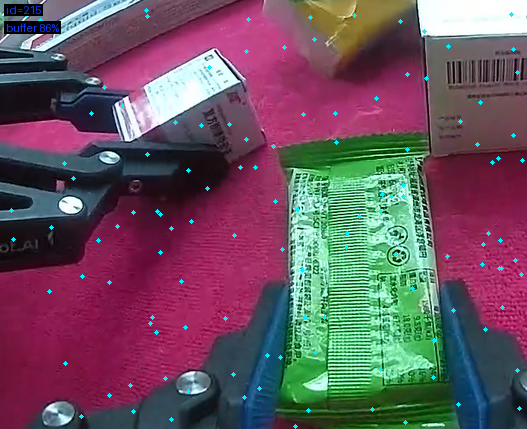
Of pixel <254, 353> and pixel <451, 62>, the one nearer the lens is pixel <254, 353>.
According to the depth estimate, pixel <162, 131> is 16.5 cm from the camera.
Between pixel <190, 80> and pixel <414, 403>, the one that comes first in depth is pixel <414, 403>.
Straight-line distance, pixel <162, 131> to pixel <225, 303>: 6.4 cm.
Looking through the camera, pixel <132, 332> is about 15.3 cm away.
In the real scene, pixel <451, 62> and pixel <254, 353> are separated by 9.9 cm, point to point.
